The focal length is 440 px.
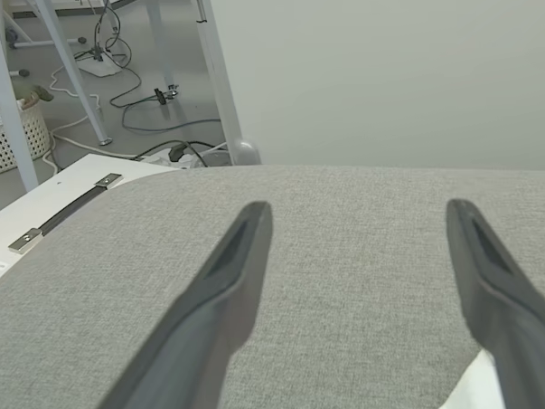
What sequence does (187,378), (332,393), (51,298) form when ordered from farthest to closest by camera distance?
(51,298), (332,393), (187,378)

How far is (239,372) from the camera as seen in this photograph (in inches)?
8.71

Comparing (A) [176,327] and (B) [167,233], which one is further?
(B) [167,233]

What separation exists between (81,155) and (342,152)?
2.966 ft

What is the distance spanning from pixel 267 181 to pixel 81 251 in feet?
0.481

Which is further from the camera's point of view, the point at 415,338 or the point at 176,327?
the point at 415,338

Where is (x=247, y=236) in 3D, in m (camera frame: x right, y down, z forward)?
(-0.005, 0.006, 0.090)

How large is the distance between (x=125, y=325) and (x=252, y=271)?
0.204 metres

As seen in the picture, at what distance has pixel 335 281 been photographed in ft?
0.833

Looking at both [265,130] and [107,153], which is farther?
[107,153]

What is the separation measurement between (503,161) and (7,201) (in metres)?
1.114

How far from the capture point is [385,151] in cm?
59.8

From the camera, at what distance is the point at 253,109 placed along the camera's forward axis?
0.638 meters

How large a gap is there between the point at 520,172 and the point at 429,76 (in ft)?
0.745

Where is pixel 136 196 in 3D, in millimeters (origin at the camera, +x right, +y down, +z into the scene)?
(-114, -7, 398)

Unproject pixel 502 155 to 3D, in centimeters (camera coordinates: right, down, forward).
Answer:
(29.9, -6.4, 53.4)

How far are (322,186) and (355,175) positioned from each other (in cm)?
3.2

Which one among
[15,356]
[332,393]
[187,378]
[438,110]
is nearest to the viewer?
[187,378]

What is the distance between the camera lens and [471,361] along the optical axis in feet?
0.642

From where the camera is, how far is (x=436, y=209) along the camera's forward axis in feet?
0.968

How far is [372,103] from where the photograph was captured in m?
0.561

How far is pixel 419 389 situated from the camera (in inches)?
7.55

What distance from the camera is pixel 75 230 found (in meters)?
0.374
